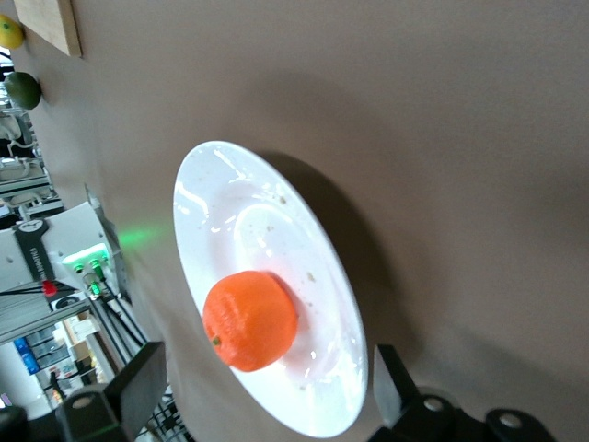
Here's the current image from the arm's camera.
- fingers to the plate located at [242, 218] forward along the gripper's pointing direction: 5 inches.
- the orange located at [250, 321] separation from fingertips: 3 inches.
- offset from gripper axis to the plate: 1 inch left, then 2 inches up.
